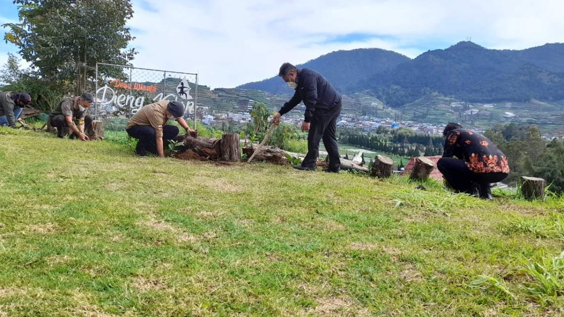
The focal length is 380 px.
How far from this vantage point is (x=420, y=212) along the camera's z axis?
4.03 metres

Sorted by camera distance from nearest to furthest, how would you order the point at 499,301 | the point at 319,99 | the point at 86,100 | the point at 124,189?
the point at 499,301, the point at 124,189, the point at 319,99, the point at 86,100

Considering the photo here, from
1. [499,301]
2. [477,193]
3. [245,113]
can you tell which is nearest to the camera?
[499,301]

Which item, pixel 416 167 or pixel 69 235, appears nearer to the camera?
pixel 69 235

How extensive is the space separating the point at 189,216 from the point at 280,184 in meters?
1.90

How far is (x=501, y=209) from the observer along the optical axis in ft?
15.0

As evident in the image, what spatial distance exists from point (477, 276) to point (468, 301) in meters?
0.32

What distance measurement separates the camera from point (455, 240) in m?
3.14

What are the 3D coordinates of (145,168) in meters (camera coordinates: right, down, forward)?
(-2.03, 0.15, 5.59)

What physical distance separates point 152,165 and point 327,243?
3.92m

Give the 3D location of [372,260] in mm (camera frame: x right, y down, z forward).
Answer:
(621, 706, 2599)

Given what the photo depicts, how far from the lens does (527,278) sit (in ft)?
7.89

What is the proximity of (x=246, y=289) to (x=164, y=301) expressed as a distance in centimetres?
44

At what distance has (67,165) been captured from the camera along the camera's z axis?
17.3 feet

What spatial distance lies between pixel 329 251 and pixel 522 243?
1673mm

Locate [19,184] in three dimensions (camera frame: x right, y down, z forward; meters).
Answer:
(-2.79, 0.28, 4.00)

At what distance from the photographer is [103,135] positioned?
9748mm

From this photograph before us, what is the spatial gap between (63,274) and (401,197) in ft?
12.0

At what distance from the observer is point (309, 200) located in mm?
4312

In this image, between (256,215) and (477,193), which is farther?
(477,193)

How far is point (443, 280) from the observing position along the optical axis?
7.71 feet

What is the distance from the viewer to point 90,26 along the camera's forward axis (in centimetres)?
1568

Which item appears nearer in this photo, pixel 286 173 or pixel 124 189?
pixel 124 189
